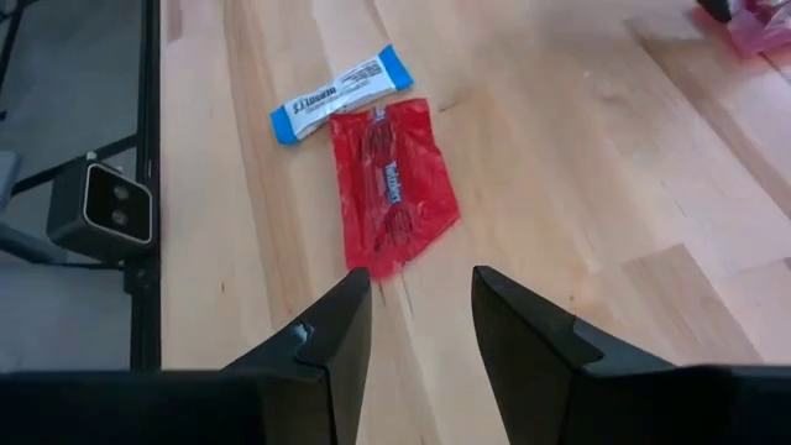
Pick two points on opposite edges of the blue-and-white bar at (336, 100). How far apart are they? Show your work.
Physical span ≈ 9.4 cm
Edges: (275, 135), (402, 64)
Span in the image = √((402 − 275)² + (135 − 64)²) = 145 px
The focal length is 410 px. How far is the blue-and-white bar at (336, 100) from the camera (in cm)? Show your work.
Distance = focal length × physical span / span in the image = 410 × 9.4 / 145 = 26.6 cm
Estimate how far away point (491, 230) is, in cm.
20.8
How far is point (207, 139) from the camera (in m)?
0.288
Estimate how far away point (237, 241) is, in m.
0.245
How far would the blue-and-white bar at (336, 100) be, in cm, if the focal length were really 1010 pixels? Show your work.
Distance = focal length × physical span / span in the image = 1010 × 9.4 / 145 = 65.5 cm
